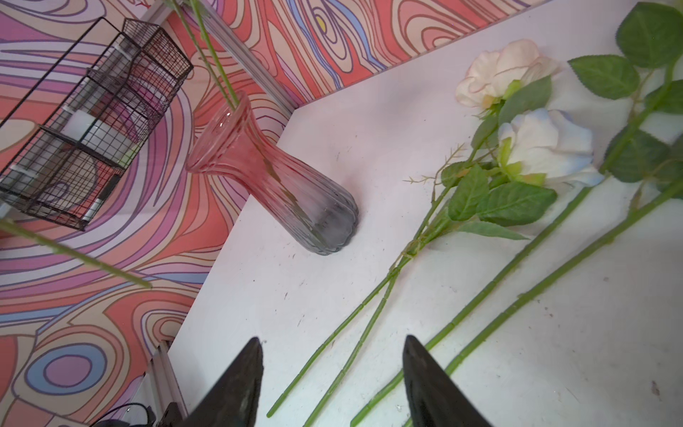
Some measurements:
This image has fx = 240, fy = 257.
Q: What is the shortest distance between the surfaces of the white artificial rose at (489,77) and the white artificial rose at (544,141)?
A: approx. 0.061 metres
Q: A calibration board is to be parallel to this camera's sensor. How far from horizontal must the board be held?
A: approx. 49 degrees
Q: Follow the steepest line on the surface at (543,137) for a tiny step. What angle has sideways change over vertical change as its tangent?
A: approx. 57 degrees
